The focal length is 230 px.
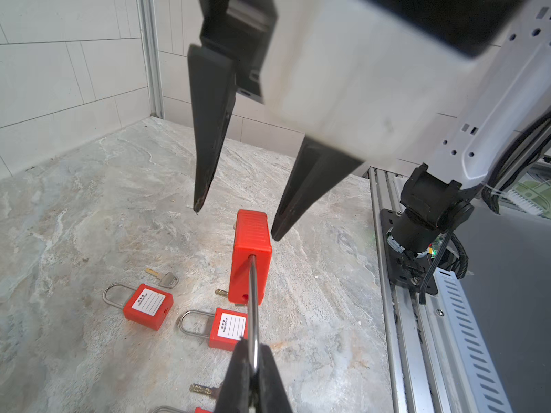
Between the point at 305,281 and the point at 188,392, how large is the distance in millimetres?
211

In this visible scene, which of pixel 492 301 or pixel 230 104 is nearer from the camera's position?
pixel 230 104

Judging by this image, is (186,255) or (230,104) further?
(186,255)

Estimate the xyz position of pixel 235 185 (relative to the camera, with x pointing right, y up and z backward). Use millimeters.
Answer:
(-98, 44, -533)

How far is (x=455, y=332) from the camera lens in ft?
1.164

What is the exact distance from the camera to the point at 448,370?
308 mm

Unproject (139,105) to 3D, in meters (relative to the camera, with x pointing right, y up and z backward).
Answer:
(-0.446, 0.305, -0.715)

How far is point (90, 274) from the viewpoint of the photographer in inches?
11.46

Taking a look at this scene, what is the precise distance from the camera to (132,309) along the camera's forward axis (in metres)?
0.252

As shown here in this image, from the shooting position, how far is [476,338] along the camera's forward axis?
0.355 metres

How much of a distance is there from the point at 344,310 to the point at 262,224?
26.6 cm

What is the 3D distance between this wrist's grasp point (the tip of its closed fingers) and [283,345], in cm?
22.3

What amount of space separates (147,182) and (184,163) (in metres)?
0.111

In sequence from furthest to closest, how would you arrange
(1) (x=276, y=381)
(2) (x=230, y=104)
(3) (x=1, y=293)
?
(3) (x=1, y=293), (2) (x=230, y=104), (1) (x=276, y=381)

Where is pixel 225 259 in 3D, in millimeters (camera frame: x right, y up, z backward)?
(-84, -82, -364)

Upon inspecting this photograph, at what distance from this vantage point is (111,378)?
0.700 ft

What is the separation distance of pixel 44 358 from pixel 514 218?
37.46 inches

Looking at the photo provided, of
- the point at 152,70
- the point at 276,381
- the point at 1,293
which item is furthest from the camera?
the point at 152,70

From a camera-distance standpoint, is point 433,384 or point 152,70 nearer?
point 433,384

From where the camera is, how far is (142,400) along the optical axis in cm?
20.7

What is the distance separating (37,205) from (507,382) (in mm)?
741

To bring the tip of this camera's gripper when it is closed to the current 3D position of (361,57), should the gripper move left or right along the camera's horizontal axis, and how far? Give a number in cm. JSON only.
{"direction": "right", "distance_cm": 2.6}

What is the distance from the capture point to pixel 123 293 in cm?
28.3

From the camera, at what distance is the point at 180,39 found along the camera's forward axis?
0.679 m

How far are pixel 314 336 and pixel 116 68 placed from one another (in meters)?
0.779

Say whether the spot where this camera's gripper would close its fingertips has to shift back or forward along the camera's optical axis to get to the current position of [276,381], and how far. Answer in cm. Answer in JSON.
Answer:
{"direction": "back", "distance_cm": 2.4}

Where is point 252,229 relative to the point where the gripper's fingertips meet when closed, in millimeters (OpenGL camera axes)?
(-1, 43, -42)
